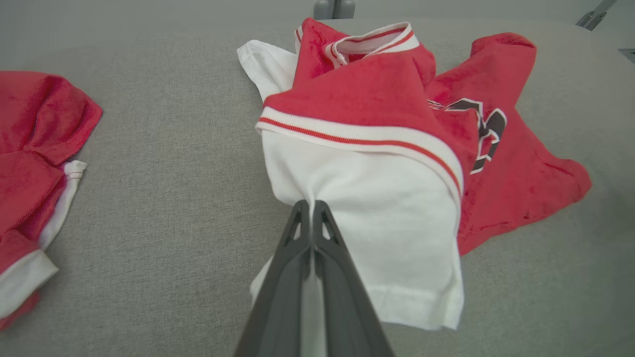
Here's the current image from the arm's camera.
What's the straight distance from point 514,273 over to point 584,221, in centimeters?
11.0 centimeters or so.

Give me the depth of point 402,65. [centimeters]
It's about 14.7 centimeters away.

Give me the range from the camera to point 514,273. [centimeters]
21.0 centimeters from the camera.

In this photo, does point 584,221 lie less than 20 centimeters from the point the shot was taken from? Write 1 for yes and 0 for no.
0

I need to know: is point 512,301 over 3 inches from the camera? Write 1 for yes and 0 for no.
1

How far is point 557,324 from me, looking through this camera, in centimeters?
The camera is 19.5 centimeters from point 557,324.

